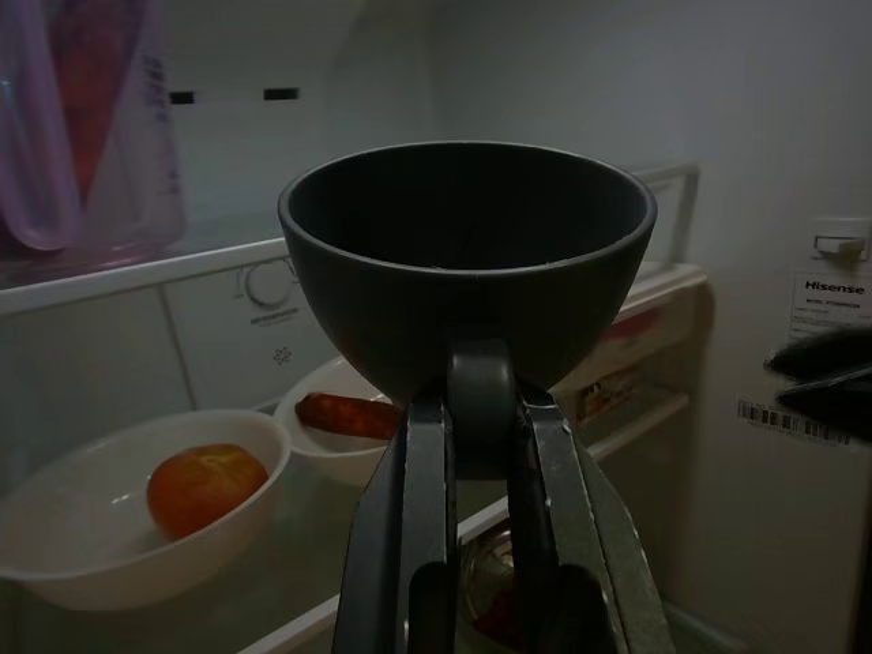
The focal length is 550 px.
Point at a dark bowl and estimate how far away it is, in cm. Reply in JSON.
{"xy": [425, 245], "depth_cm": 19.2}
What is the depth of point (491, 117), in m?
0.572
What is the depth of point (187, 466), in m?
0.305
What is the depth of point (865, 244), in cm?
34.1
